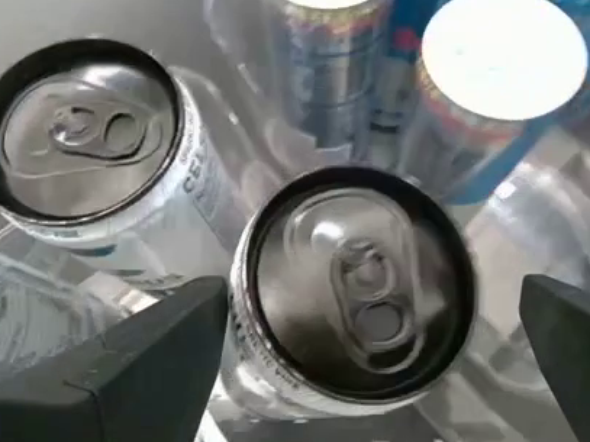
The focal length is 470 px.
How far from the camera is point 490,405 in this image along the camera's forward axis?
9.50 inches

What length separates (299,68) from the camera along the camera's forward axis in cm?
20.3

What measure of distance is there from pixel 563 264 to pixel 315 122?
0.544 ft

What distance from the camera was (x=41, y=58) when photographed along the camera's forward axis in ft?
0.418

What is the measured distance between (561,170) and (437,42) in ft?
0.585

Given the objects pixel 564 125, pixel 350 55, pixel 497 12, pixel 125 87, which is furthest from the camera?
pixel 564 125

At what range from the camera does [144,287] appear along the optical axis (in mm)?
177

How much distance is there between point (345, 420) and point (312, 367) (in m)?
0.159

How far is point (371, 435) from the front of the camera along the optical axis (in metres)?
0.241

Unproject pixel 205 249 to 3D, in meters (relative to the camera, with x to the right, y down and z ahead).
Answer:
(-0.029, 0.010, 0.157)

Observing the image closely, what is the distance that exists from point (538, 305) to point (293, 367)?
5.4 centimetres

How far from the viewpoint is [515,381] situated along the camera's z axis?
244 mm

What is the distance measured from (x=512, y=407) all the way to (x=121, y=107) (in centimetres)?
23.5

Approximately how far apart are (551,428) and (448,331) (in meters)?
0.180

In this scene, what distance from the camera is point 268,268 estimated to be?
11.2 centimetres

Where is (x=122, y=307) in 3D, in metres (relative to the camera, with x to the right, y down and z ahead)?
(-0.095, 0.048, 0.269)

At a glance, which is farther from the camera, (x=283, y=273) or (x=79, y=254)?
(x=79, y=254)

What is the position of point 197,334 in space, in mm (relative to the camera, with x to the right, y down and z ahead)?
(-20, 23, 98)

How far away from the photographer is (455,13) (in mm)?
155

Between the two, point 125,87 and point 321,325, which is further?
point 125,87

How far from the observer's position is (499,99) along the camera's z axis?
0.144m

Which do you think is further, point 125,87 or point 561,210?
point 561,210

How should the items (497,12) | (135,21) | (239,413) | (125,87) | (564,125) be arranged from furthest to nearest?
1. (135,21)
2. (564,125)
3. (239,413)
4. (497,12)
5. (125,87)
